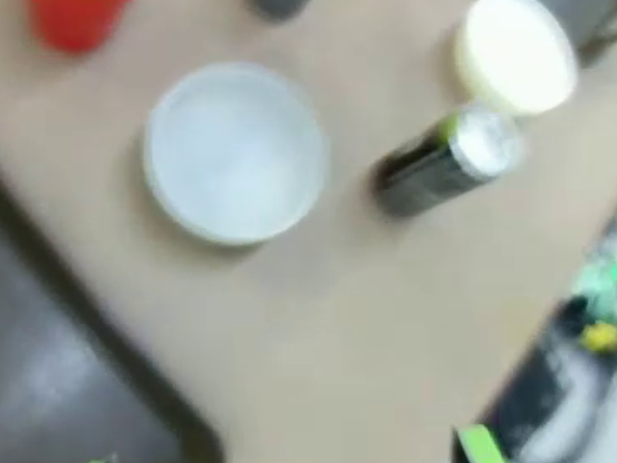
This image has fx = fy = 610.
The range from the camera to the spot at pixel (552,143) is 562 mm.
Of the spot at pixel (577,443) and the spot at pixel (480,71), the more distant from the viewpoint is the spot at pixel (577,443).
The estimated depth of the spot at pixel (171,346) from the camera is 372 mm.
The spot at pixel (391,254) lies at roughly 455 mm from the camera.
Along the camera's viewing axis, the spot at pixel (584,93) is 605 mm out.
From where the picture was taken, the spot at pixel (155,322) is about 370 mm away.
